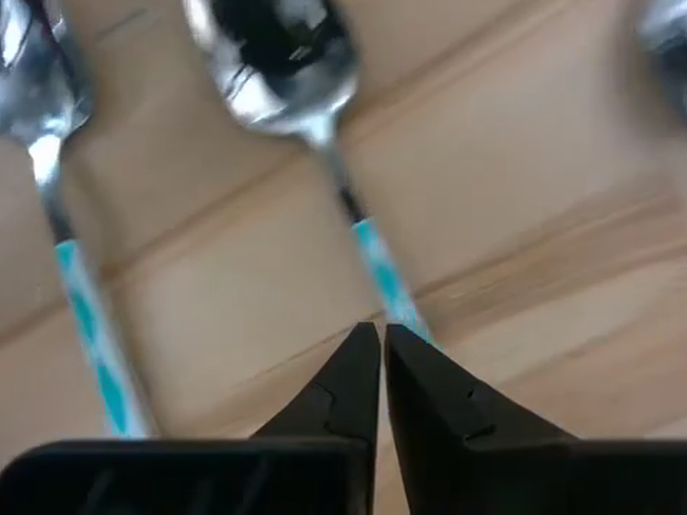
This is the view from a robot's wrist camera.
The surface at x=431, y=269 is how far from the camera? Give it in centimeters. The camera sees the surface at x=431, y=269 at a depth of 14.1 centimeters.
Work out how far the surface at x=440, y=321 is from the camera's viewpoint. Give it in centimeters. The distance from the camera to the surface at x=440, y=321 is 14.6 centimeters.
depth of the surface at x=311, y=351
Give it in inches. In this image, the depth of the surface at x=311, y=351 is roughly 5.9 inches.
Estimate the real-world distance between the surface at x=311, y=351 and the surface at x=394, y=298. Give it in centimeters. The distance from the surface at x=311, y=351 to the surface at x=394, y=298 is 3.3 centimeters.
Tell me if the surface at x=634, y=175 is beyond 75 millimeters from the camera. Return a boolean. True
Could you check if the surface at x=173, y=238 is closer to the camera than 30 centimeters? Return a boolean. True
